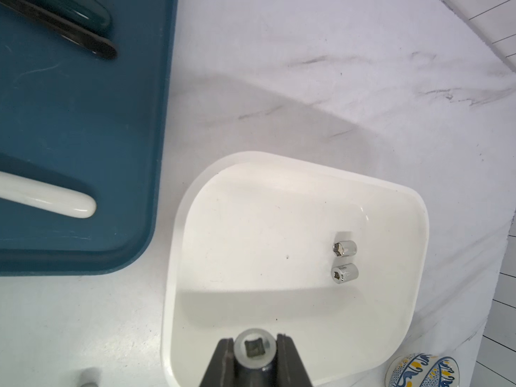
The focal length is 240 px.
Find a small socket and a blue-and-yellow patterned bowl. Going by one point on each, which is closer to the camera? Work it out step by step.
Small socket: pixel (345, 272), depth ≈ 26.2 cm
Blue-and-yellow patterned bowl: pixel (423, 376), depth ≈ 30.2 cm
Compare the depths: 26.2 < 30.2
Closer: small socket
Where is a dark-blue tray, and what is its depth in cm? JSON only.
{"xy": [14, 102], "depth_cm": 14.1}
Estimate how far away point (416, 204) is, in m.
0.216
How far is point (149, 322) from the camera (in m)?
0.197
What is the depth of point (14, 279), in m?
0.155
